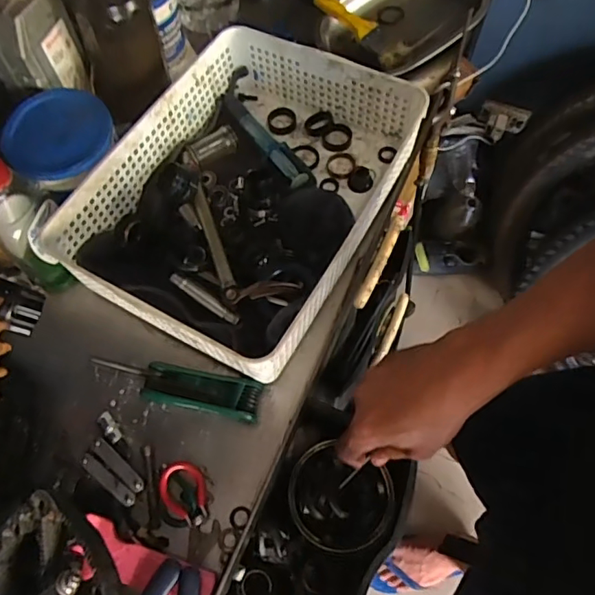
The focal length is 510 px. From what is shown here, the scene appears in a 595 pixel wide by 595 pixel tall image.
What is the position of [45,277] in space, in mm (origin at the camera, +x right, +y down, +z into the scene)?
(-251, -20, 510)

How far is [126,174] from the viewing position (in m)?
0.51

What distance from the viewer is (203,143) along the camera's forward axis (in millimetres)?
561

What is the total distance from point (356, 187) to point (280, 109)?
14.1cm

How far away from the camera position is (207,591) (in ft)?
1.31

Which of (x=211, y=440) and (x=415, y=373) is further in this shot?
(x=211, y=440)

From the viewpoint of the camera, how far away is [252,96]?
2.048 ft

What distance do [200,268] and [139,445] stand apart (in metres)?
0.17

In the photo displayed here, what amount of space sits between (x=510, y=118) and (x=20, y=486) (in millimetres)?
1301

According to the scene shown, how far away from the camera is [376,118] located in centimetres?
56.5

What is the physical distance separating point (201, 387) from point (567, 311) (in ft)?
0.98

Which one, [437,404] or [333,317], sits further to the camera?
[333,317]

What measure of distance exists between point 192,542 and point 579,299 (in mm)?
350

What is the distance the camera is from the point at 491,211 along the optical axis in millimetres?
1346

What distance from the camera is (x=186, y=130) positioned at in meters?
0.57

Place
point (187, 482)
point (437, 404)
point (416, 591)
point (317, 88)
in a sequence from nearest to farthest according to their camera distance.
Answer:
1. point (437, 404)
2. point (187, 482)
3. point (317, 88)
4. point (416, 591)

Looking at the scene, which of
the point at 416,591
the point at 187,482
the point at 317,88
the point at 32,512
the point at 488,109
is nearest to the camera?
the point at 32,512

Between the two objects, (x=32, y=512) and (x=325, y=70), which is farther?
(x=325, y=70)

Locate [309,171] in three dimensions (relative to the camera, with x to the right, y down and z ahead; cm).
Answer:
(1.3, -13.7, 55.8)

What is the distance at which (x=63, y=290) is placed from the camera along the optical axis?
0.53 metres

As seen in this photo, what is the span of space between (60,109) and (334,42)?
344mm

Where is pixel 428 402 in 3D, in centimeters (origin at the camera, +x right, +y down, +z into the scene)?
(9.8, 7.9, 38.4)

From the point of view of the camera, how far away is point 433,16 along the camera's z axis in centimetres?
66.5
